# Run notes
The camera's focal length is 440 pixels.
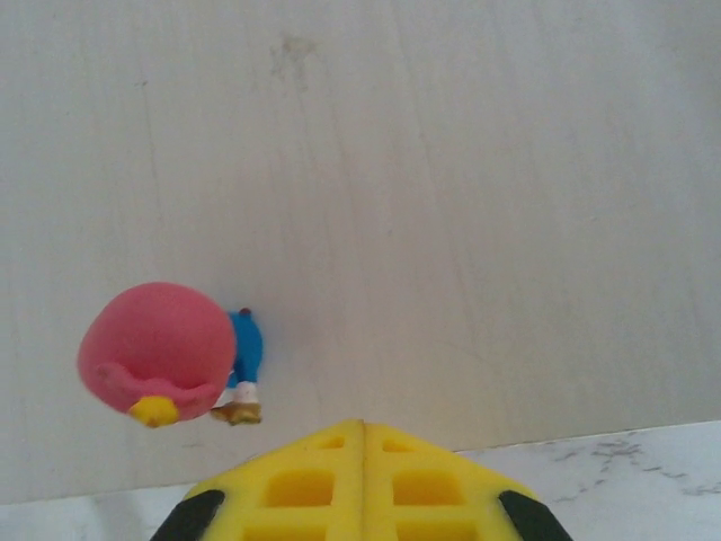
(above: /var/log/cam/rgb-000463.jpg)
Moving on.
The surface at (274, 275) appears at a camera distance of 0.12 m.
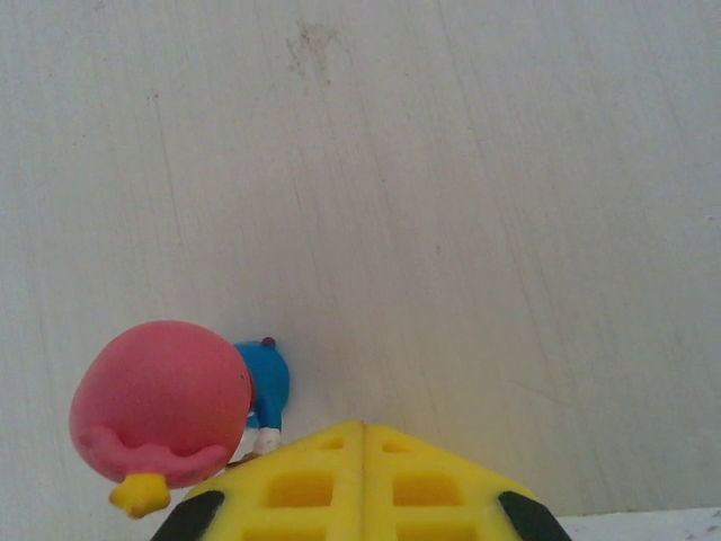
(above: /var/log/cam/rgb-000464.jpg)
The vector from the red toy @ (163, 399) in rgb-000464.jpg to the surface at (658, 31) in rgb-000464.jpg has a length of 0.10 m.
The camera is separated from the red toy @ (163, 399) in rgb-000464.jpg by 0.07 m.
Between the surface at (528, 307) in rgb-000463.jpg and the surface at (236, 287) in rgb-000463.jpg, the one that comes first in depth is the surface at (528, 307) in rgb-000463.jpg.
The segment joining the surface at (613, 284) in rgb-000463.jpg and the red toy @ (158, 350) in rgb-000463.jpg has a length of 0.09 m.
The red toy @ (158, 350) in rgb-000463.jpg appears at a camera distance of 0.08 m.
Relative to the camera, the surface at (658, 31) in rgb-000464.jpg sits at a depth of 0.08 m.
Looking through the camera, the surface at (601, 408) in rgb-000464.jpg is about 0.08 m away.
